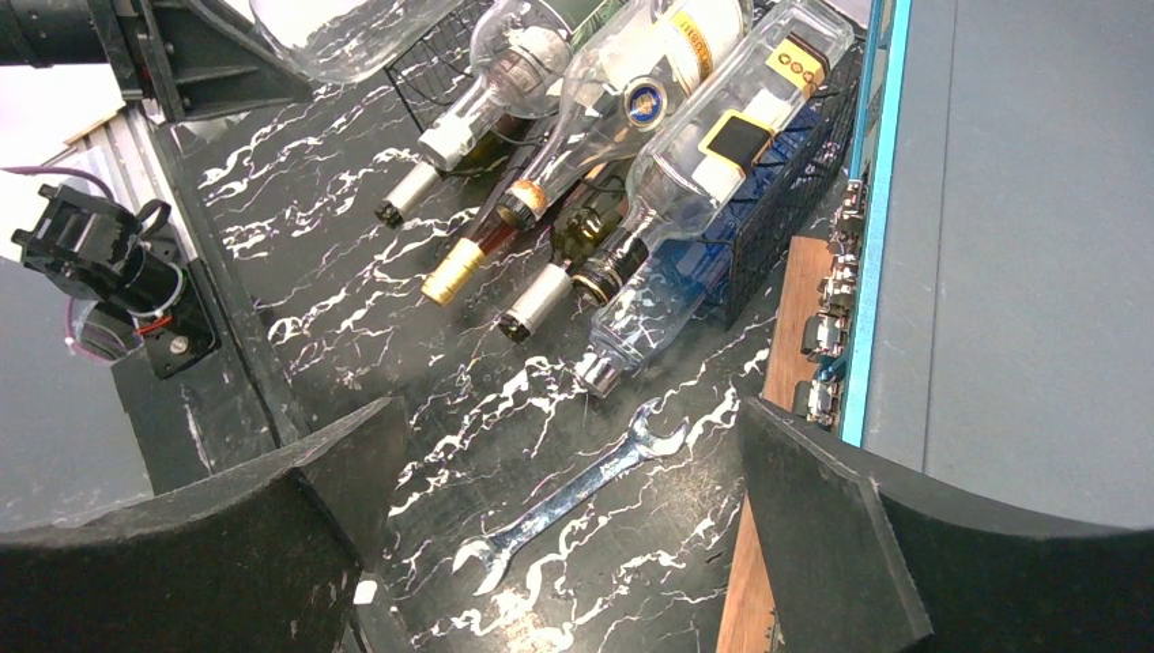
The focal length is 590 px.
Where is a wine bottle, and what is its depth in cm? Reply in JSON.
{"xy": [747, 102], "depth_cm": 39.8}
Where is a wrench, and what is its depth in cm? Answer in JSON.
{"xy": [643, 448], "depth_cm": 49.1}
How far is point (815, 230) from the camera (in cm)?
54.4
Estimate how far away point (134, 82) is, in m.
0.323
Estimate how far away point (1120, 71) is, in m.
0.192
